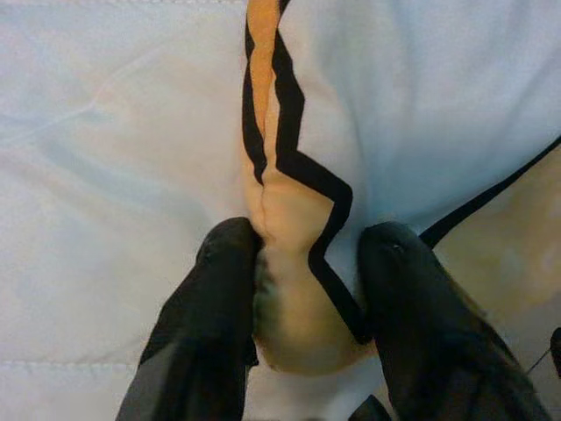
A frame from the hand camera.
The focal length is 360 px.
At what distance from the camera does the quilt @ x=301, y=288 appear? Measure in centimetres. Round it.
8cm
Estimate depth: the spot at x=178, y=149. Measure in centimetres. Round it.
10cm
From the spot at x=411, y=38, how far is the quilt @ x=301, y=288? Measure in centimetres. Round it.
7cm
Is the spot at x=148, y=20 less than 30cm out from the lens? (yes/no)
yes
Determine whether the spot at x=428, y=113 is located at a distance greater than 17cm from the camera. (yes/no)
no
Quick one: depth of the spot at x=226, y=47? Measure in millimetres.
96mm
